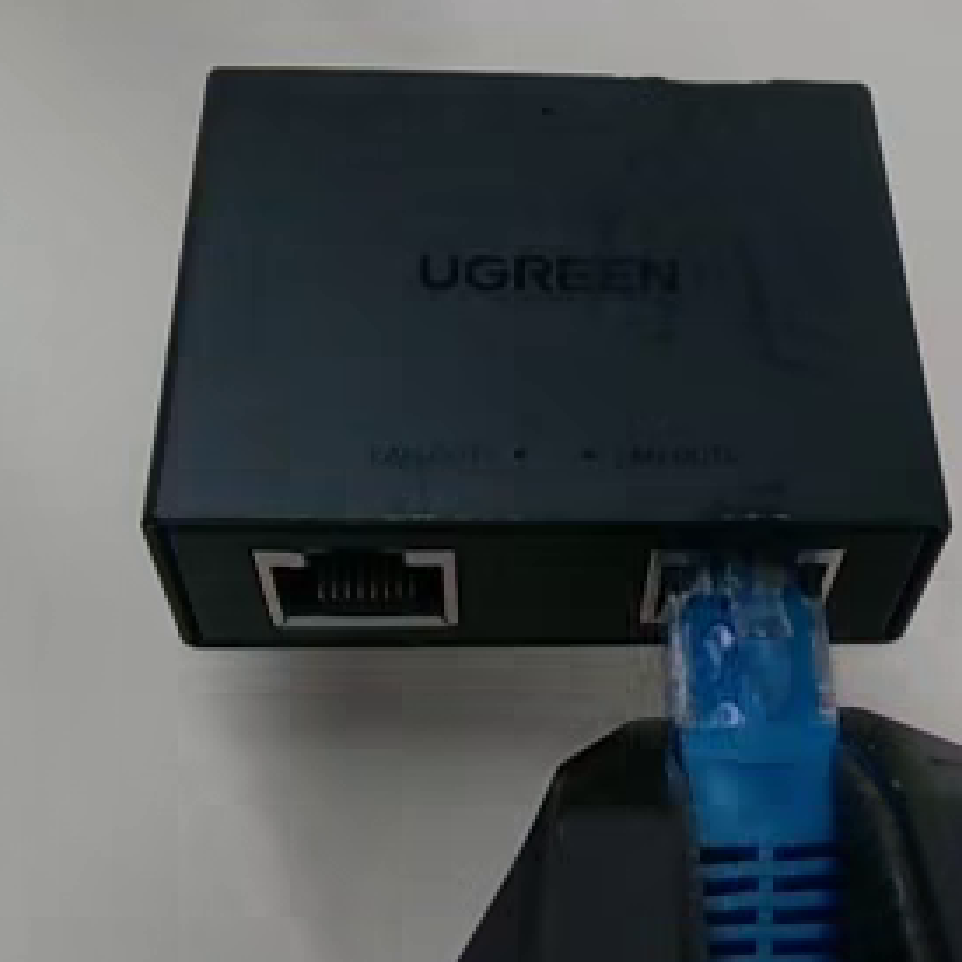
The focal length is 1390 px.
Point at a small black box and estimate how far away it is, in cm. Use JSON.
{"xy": [529, 341], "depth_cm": 10.2}
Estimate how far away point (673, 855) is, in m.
0.074
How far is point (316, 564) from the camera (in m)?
0.096
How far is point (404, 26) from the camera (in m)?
0.177
